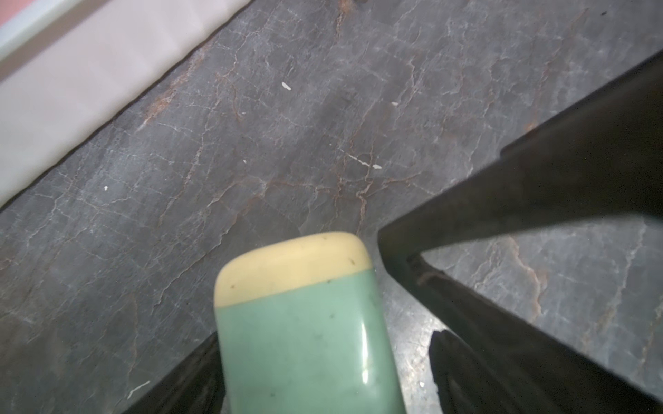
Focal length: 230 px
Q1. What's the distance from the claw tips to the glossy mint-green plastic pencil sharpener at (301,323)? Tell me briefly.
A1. 1.3 in.

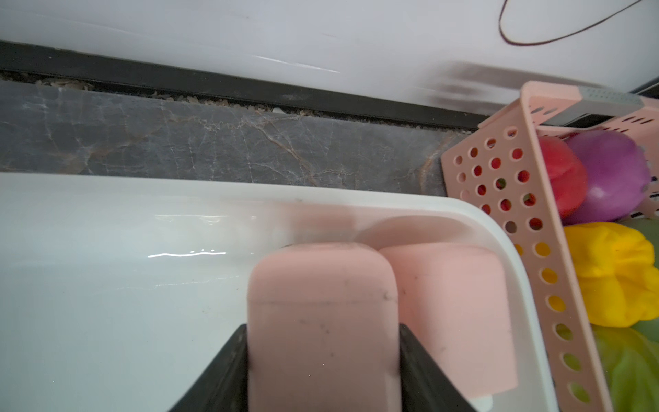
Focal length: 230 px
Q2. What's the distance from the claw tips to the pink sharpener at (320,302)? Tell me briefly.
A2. 1.1 in.

